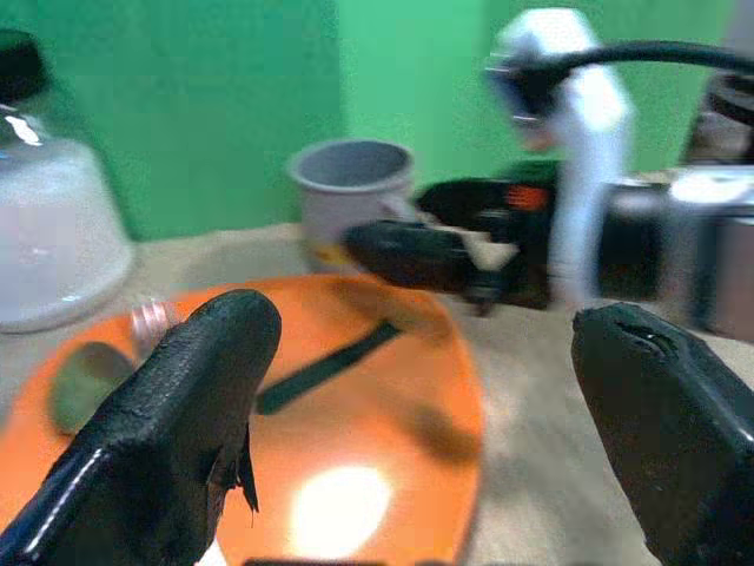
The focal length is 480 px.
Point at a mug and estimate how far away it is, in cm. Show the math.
Location: (338, 199)
Endpoints: (302, 215), (410, 190)
Size in pixels = √((410 − 302)² + (215 − 190)²) = 111 px
True size ≈ 7.4 cm
Distance from the camera = focal length × true size / size in pixels = 480 × 7.4 / 111 = 32.0 cm
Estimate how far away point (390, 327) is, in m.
0.295
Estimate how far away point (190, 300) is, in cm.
32.4
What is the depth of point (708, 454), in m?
0.064
